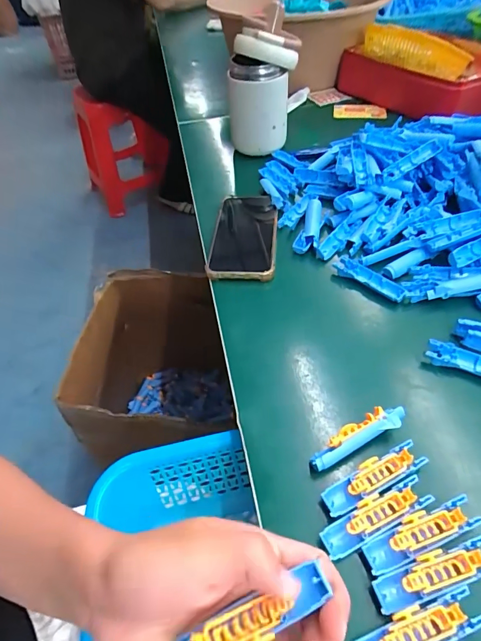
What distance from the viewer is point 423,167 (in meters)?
0.503

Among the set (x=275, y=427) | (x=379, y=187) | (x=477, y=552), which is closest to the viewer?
(x=477, y=552)

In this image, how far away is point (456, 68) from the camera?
0.737 meters

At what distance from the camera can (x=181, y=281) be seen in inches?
33.82

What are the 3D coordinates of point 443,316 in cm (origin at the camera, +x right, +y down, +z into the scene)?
(19.2, -0.4, 37.1)

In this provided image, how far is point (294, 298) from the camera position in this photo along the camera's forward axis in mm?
406

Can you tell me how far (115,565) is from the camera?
0.608 feet

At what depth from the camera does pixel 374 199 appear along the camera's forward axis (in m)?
0.488

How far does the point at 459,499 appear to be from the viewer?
0.253 m

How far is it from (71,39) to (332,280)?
1937 mm

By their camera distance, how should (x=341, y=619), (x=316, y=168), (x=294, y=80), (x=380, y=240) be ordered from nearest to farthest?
(x=341, y=619), (x=380, y=240), (x=316, y=168), (x=294, y=80)

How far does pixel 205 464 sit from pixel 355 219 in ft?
1.071

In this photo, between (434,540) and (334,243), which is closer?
(434,540)

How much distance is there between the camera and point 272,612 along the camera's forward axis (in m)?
0.181

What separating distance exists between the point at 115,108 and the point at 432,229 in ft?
5.540

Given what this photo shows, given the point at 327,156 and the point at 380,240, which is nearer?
the point at 380,240

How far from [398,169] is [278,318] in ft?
0.866

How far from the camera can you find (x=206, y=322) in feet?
3.161

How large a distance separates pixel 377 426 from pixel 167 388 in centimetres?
88.4

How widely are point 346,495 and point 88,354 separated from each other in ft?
3.046

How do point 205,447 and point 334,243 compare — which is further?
point 334,243

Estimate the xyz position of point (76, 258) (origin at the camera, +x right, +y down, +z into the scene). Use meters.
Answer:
(-0.795, -0.301, 1.904)

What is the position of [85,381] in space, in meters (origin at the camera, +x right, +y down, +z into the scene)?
(-0.440, 0.173, 1.113)
